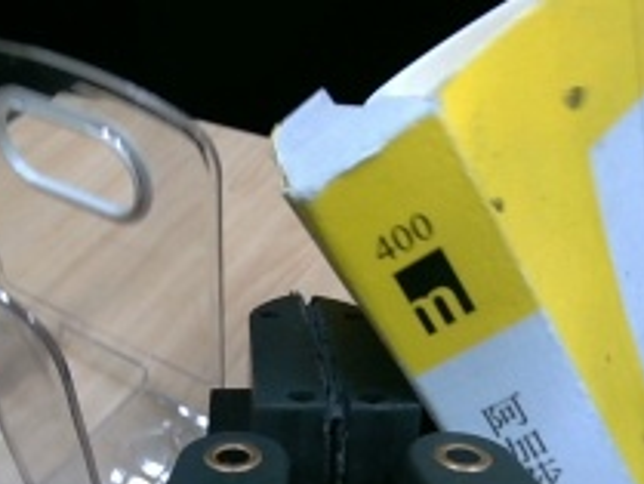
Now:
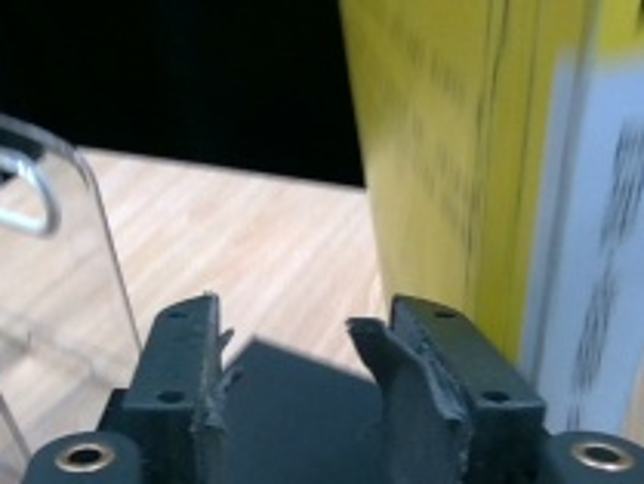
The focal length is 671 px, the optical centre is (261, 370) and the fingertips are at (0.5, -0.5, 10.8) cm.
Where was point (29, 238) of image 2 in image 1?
[94, 218]
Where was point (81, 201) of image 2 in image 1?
[187, 186]
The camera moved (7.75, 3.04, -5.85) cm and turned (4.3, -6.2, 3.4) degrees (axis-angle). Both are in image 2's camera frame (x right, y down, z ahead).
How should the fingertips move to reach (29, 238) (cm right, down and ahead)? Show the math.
Match in image 1: (94, 218)
Lens distortion: small
With the camera's turn undone = (94, 218) rotated by (-4.3, 6.2, -3.4) degrees = (164, 280)
Disparity in x = 164 − 29 = 135 px
Pixels from centre = 164 − 261 = -97 px
Depth = (focal length × move right − pixels from centre × move ahead) / disparity = (671 × 7.75 − (-97) × (-5.85)) / 135 = (5200.25 − 567.45) / 135 = 4632.8 / 135 = 34.3 cm
Right of the camera = (x − centre x) × depth / focal length = (29 − 261) × 34.3 / 671 = -11.9 cm
Down from the camera = (y − centre y) × depth / focal length = (238 − 370) × 34.3 / 671 = -6.7 cm
From the fingertips = (right, down, depth) − fingertips = (-11.9, -6.7, 34.3) − (0.5, -0.5, 10.8) = (-12.4, -6.2, 23.5) cm
Between the fingers? no
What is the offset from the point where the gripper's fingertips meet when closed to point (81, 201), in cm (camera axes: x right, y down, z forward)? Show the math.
Match in image 1: (187, 186)
Lens distortion: small
With the camera's turn undone = (187, 186) rotated by (-4.3, 6.2, -3.4) degrees = (252, 243)
Disparity in x = 252 − 81 = 171 px
Pixels from centre = 252 − 261 = -9 px
Depth = (focal length × move right − pixels from centre × move ahead) / disparity = (671 × 7.75 − (-9) × (-5.85)) / 171 = (5200.25 − 52.65) / 171 = 5147.6 / 171 = 30.1 cm
Right of the camera = (x − centre x) × depth / focal length = (81 − 261) × 30.1 / 671 = -8.1 cm
Down from the camera = (y − centre y) × depth / focal length = (201 − 370) × 30.1 / 671 = -7.6 cm
From the fingertips = (right, down, depth) − fingertips = (-8.1, -7.6, 30.1) − (0.5, -0.5, 10.8) = (-8.6, -7.1, 19.3) cm
Between the fingers? no
